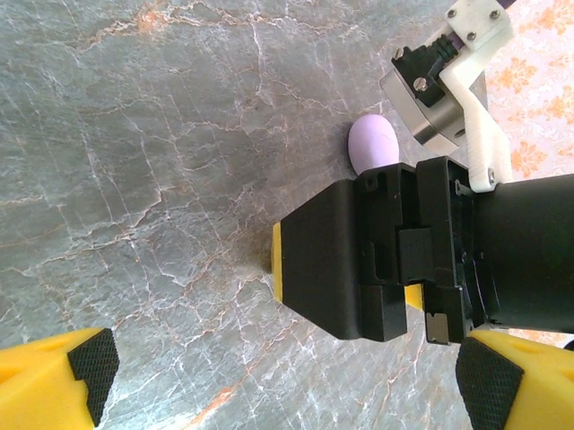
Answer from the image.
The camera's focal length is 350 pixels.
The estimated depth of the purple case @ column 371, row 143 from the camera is 23.6 cm.
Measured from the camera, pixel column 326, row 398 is 21.4 cm away.
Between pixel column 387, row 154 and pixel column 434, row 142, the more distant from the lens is pixel column 387, row 154.
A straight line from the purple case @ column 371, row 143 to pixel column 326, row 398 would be 16.4 cm long.
